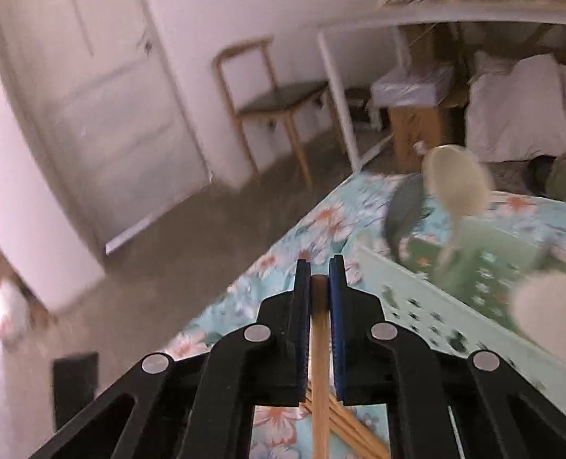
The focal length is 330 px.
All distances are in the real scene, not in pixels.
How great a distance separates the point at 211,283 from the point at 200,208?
0.60 metres

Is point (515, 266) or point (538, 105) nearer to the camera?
point (515, 266)

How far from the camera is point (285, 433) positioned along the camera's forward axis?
0.25 meters

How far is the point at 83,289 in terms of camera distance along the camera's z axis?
4.730ft

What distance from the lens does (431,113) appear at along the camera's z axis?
1152mm

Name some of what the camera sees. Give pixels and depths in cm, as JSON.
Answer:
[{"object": "white shelf table", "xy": [482, 13], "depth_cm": 62.5}, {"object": "basket", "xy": [428, 317], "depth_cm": 18.6}, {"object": "wooden chair", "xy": [277, 95], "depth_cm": 152.3}]

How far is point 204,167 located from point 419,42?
1416 millimetres

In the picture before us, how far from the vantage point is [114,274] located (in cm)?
147.8

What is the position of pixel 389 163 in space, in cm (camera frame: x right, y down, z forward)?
(50.4, -30.7, 148.7)

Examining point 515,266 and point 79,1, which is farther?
point 79,1

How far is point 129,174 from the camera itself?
1643 millimetres

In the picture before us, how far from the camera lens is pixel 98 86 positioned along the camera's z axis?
4.503 ft

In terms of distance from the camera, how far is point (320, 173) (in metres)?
1.61

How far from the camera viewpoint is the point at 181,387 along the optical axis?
0.237ft

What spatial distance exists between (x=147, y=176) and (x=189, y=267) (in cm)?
67.5

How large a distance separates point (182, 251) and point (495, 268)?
1.40m

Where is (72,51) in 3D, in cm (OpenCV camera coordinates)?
(-107.3, -82.4, 121.5)

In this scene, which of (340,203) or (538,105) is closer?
(340,203)
